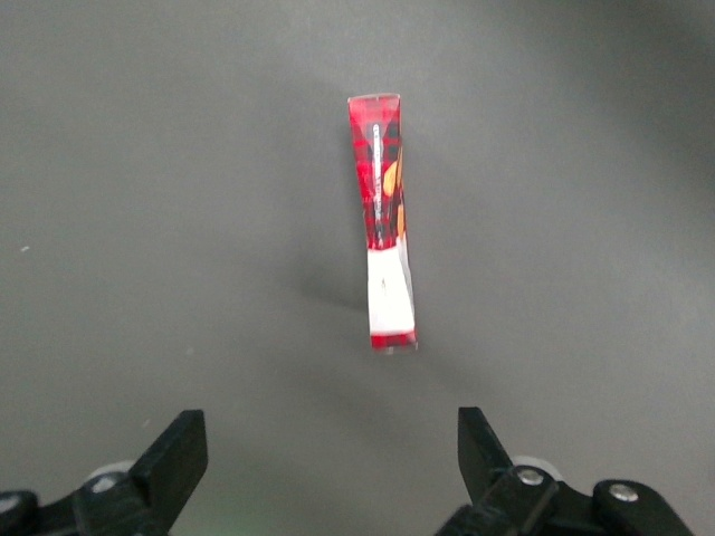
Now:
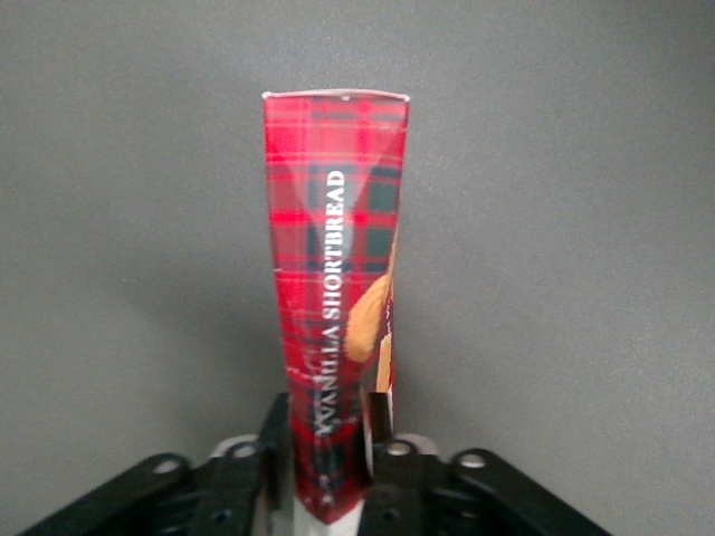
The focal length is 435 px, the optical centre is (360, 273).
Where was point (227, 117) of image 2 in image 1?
[314, 102]
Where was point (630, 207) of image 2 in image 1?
[526, 131]
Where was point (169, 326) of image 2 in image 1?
[291, 212]
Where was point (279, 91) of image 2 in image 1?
[339, 86]
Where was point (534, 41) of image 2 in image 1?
[469, 47]
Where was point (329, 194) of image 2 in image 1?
[373, 134]
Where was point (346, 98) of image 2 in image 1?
[377, 98]
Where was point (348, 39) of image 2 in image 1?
[372, 56]
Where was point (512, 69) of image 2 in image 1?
[458, 63]
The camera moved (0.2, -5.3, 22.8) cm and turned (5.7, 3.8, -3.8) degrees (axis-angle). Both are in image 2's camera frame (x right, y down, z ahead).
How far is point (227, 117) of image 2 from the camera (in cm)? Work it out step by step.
In image 1: (314, 102)
Lens distortion: small
Corrected for the turn = (314, 102) rotated by (-5.7, -3.8, 3.8) degrees = (296, 146)
Parallax in x = 296 - 227 = 69 px
Pixels from centre = 296 - 360 = -64 px
Depth = (focal length × move right - pixels from centre × move ahead) / parallax = (435 × 0.2 - (-64) × 22.8) / 69 = (87 - (-1459.2)) / 69 = 1546.2 / 69 = 22.4 cm
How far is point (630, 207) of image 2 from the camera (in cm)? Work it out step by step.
In image 1: (526, 131)
Lens distortion: small
Corrected for the turn = (526, 131) rotated by (-5.7, -3.8, 3.8) degrees = (497, 190)
Parallax in x = 497 - 630 = -133 px
Pixels from centre = 497 - 360 = 137 px
Depth = (focal length × move right - pixels from centre × move ahead) / parallax = (435 × 0.2 - 137 × 22.8) / (-133) = (87 - 3123.6) / (-133) = -3036.6 / (-133) = 22.8 cm
